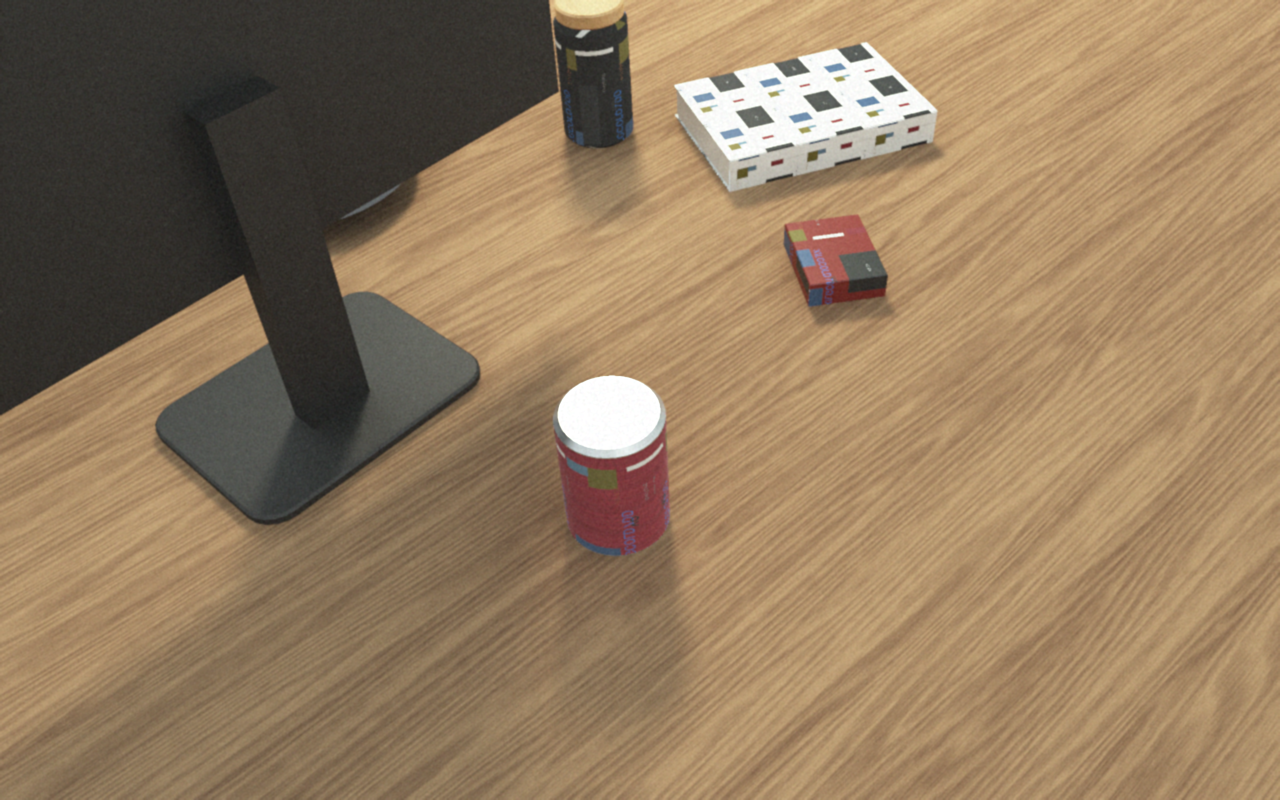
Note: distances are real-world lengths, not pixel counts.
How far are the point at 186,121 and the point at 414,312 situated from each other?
0.310 metres

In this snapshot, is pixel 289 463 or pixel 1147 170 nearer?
pixel 289 463

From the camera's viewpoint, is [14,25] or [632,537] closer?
[14,25]

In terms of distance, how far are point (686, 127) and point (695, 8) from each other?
265 mm

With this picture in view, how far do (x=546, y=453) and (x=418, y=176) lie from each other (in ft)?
1.340

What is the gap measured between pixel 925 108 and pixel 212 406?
28.28 inches

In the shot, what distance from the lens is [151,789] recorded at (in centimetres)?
69.6

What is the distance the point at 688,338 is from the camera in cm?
96.1

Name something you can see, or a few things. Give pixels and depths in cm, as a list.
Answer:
- book [802,115]: 113.1 cm
- box [834,260]: 98.6 cm

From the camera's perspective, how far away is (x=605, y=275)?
3.362 feet

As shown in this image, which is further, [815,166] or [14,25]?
[815,166]

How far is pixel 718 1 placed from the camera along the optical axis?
1.385 m

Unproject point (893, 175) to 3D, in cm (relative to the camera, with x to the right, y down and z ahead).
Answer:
(24.5, -21.7, 111.3)

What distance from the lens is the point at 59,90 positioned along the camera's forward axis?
0.652 metres

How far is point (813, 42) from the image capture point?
1.304m

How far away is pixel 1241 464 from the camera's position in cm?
83.7

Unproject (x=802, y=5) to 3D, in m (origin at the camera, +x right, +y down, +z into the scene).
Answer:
(0.193, -0.469, 1.368)

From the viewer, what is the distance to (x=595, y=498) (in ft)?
2.486
